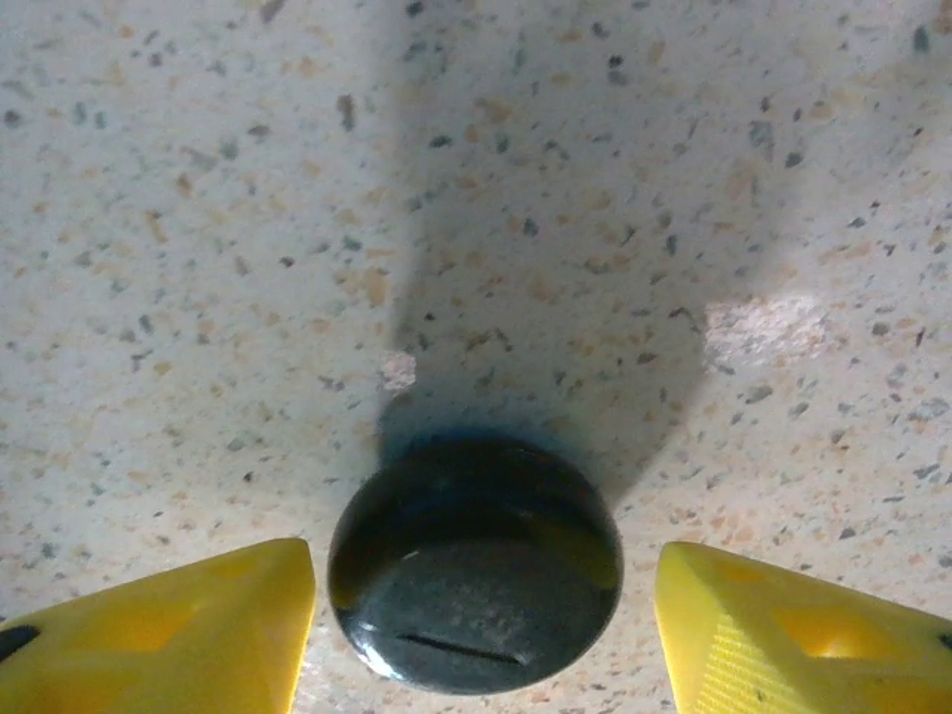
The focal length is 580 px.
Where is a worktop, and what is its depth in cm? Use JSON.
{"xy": [625, 194], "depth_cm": 8.1}
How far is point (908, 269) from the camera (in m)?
0.086
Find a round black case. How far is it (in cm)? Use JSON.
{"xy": [473, 551], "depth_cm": 7.9}
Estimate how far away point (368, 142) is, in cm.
7.8
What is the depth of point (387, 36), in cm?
7.2
